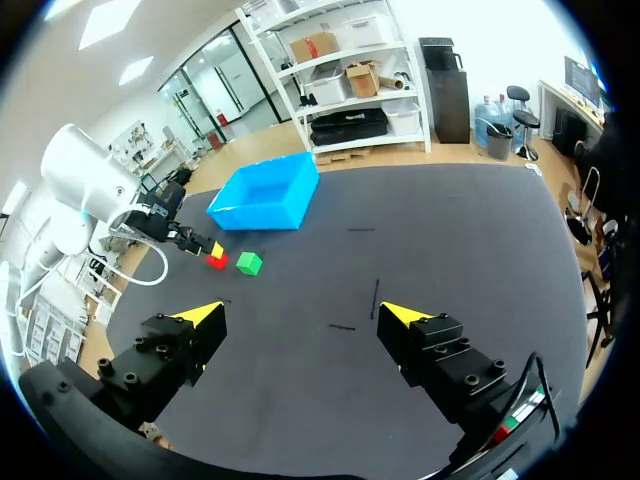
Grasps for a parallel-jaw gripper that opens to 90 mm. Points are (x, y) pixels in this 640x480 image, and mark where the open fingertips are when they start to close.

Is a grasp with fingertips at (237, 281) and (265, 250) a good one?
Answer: Yes

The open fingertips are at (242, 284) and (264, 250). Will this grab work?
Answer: Yes

